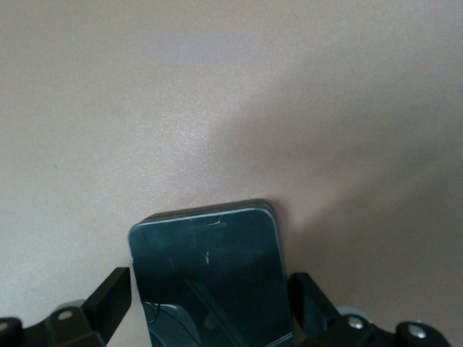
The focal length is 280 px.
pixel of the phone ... (210, 275)
